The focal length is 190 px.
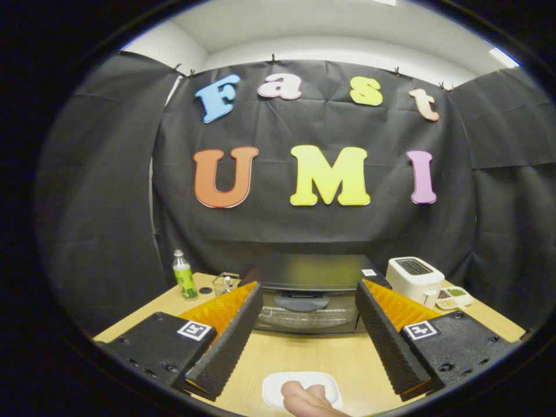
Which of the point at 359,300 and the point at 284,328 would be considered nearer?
the point at 359,300

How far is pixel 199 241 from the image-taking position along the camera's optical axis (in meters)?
0.802

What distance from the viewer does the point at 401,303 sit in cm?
8.4

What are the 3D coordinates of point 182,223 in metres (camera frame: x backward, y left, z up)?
(-0.813, 0.453, -0.076)

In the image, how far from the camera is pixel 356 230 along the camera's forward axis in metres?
0.727

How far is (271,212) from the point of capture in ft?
2.575

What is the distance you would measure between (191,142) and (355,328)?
108.4cm

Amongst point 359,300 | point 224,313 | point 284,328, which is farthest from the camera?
point 284,328

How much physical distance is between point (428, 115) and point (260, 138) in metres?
1.003

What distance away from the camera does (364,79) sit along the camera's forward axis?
0.811m

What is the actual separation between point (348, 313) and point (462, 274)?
963 millimetres

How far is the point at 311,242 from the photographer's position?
2.432 ft

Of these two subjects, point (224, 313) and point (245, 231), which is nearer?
point (224, 313)

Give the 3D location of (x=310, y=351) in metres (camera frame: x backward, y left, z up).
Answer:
(-0.307, -0.053, -0.372)

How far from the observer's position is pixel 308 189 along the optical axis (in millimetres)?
784

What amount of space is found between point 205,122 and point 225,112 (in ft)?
0.393

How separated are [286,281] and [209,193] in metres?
0.612

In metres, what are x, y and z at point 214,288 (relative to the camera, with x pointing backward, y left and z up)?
(-0.557, 0.223, -0.299)

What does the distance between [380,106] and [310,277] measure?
3.436 ft

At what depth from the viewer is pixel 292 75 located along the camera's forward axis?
85.0 centimetres

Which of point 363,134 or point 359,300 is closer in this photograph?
point 359,300

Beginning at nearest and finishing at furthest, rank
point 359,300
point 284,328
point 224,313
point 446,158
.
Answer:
point 224,313 → point 359,300 → point 284,328 → point 446,158

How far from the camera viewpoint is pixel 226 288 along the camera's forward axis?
538mm
